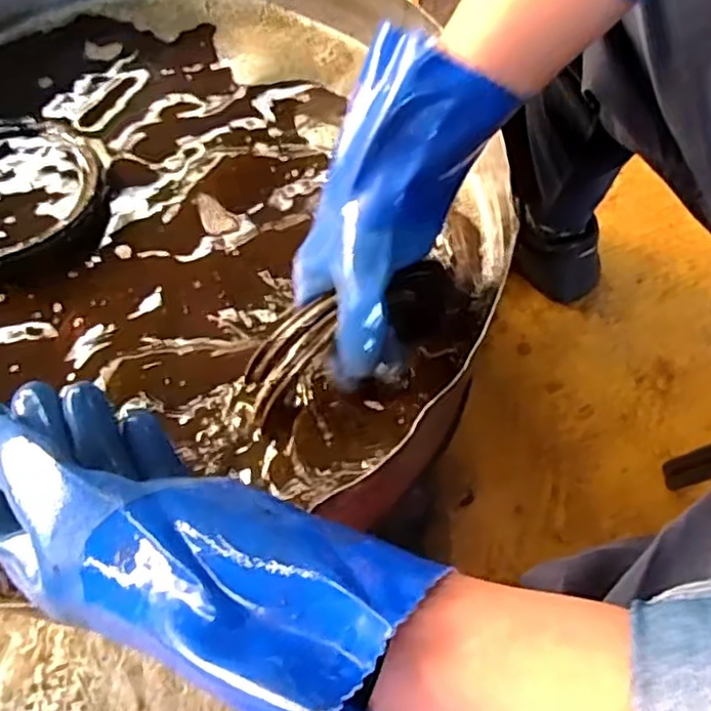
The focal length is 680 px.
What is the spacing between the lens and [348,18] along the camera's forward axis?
590 millimetres

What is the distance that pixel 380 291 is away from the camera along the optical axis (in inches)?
17.16

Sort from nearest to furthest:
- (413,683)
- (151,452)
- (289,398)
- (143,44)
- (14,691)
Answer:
1. (413,683)
2. (151,452)
3. (289,398)
4. (143,44)
5. (14,691)

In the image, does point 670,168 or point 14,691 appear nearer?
point 670,168

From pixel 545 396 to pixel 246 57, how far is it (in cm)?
47.0

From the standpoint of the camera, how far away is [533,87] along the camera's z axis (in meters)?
0.401

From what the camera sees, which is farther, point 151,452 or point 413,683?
point 151,452

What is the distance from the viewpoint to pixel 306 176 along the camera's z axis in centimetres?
56.7

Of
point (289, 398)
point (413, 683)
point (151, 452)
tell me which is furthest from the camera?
point (289, 398)

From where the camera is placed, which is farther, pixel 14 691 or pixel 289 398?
pixel 14 691

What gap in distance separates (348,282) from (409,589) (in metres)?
0.233

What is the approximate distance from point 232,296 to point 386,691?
355 mm

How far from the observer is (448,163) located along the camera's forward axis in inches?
16.58

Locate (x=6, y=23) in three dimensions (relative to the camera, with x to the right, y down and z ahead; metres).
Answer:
(-0.300, -0.286, 0.629)

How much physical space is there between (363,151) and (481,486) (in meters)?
0.449

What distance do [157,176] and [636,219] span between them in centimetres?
58.7

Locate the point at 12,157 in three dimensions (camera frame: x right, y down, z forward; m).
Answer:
(-0.280, -0.161, 0.591)

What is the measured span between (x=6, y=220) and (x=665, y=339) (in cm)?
70.5

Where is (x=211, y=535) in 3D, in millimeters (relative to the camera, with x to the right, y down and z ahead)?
(-53, 69, 260)

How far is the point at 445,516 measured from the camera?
73.5 cm

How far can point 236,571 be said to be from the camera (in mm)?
250

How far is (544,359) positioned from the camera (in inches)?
31.51

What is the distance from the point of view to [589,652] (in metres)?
0.232
